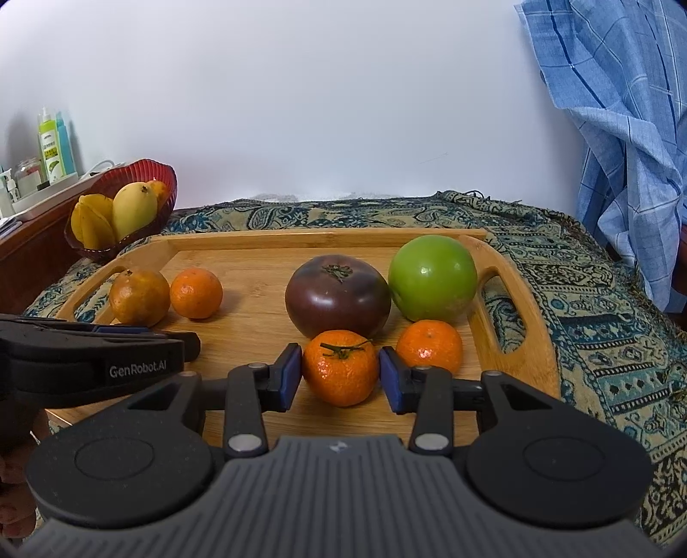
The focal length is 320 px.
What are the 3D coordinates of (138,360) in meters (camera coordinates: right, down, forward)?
(-0.081, 0.035, 0.106)

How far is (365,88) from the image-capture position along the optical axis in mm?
497

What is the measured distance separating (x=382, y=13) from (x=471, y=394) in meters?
0.592

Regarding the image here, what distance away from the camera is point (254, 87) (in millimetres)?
510

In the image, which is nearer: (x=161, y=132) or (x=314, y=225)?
(x=314, y=225)

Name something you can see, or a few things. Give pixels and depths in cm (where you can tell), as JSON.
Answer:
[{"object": "green fruit", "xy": [432, 277], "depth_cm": 18.3}, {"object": "dark purple tomato", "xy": [337, 293], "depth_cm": 18.1}, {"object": "blue checked cloth", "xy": [622, 150]}, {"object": "stemmed mandarin", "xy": [341, 367], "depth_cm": 14.8}]

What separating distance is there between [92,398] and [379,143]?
56.5 cm

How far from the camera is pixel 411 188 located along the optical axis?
0.581 meters

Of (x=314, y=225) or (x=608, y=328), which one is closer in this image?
(x=608, y=328)

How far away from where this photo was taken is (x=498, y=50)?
42.0cm

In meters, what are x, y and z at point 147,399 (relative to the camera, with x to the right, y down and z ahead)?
(-0.052, 0.034, 0.071)

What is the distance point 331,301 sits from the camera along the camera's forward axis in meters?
0.179

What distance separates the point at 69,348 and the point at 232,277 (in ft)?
0.688

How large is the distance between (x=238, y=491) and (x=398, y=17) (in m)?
0.622

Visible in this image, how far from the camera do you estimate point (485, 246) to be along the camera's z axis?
0.802ft

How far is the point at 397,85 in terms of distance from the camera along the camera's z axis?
487 mm

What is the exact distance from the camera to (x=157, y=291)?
0.704 ft

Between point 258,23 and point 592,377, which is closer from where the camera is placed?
point 592,377
